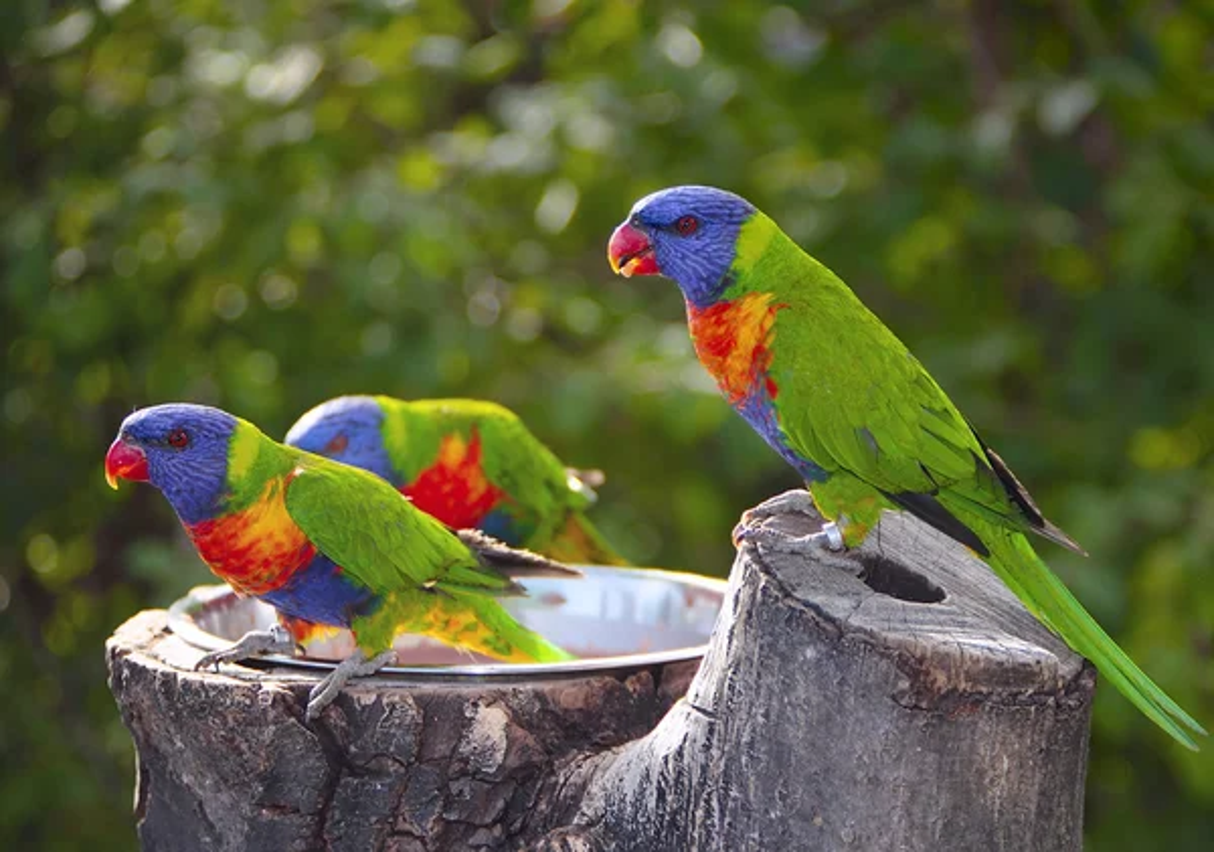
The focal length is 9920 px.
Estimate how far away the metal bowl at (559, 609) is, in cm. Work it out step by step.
Opposite edges: (181, 641), (718, 612)
Real span: about 18.3 cm
Span in pixels = sqrt((718 - 181)^2 + (641 - 612)^2) = 538 px
Distance = focal length * real span / span in pixels = 9920 * 18.3 / 538 = 337.4 cm
